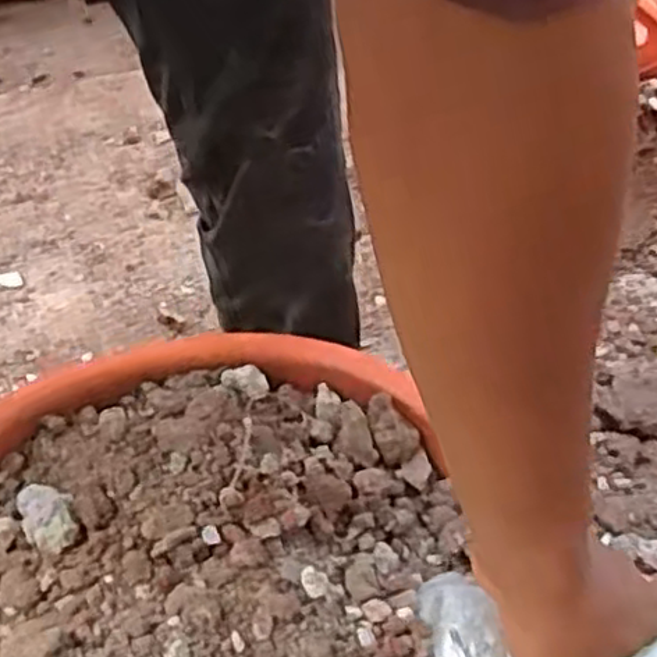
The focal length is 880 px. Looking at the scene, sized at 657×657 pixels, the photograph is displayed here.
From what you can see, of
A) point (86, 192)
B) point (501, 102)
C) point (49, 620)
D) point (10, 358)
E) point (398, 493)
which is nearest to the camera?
point (501, 102)

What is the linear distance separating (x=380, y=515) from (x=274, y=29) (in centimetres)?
29.8

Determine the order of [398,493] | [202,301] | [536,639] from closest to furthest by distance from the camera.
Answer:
[536,639] < [398,493] < [202,301]

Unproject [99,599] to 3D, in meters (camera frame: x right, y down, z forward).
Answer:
(-0.134, 0.158, 0.496)

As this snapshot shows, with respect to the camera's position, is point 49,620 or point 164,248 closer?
point 49,620

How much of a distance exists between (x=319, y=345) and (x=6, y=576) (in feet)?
0.84

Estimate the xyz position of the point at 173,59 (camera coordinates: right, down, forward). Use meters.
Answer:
(-0.088, -0.150, 0.513)

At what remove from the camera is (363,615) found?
498mm

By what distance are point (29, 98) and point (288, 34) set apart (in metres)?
0.89

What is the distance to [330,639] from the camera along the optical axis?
48.3 cm

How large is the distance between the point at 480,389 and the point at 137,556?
10.69 inches

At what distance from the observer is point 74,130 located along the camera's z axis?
47.69 inches

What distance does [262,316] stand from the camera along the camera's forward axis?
0.68 metres

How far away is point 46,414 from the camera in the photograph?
0.58m

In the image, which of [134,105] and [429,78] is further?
[134,105]

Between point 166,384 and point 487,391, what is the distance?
0.32 meters

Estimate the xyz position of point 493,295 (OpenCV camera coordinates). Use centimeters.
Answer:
(5.6, -1.0, 30.6)

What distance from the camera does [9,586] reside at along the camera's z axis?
0.52 m

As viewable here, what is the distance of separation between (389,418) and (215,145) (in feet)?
0.69

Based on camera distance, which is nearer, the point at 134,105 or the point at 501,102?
the point at 501,102

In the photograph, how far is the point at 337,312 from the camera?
66.4 centimetres

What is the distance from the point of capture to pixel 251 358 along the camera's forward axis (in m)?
0.61

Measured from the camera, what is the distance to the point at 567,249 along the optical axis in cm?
29.2
